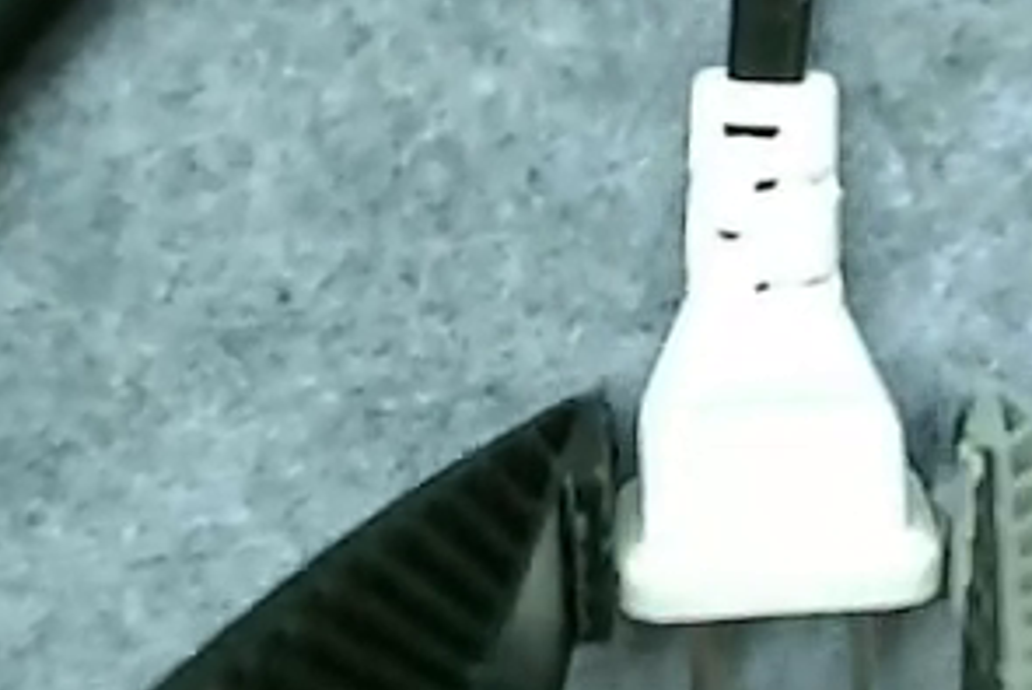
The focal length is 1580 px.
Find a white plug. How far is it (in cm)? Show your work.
Position in the image: (774, 502)
Edges: (778, 85), (778, 614)
Size in the image = 614 - 85 = 529 px
Actual size ≈ 3.8 cm
Depth = focal length · actual size / size in the image = 1580 · 3.8 / 529 = 11.3 cm
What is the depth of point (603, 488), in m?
0.112
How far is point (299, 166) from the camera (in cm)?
10.7
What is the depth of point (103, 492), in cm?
11.7
